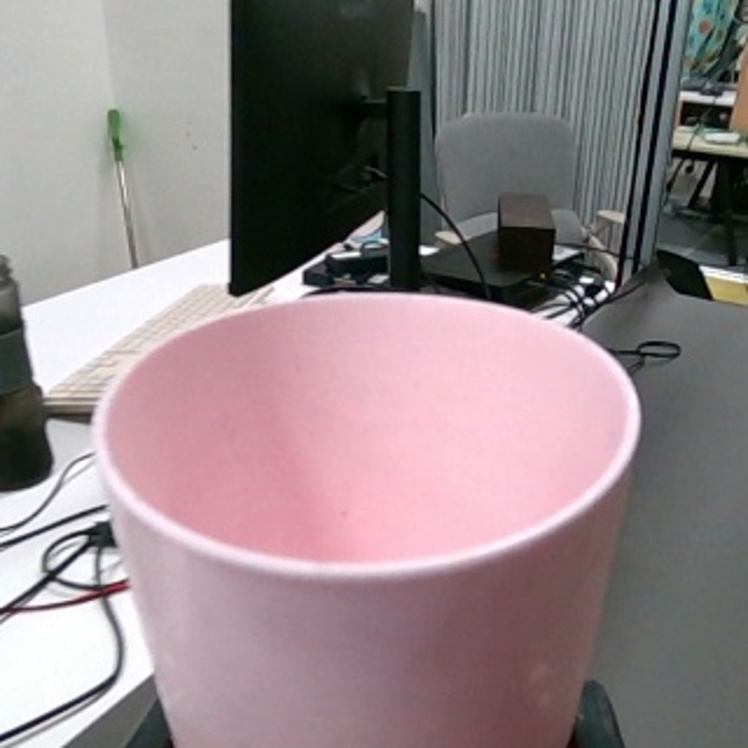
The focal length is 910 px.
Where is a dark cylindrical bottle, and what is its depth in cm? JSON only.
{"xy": [1, 407], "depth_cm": 82.3}
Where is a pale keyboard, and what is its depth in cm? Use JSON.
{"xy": [73, 400], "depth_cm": 98.5}
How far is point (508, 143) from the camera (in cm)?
232.3
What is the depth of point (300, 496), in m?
0.158
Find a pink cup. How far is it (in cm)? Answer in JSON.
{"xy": [370, 489], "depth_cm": 16.1}
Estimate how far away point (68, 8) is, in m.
2.385
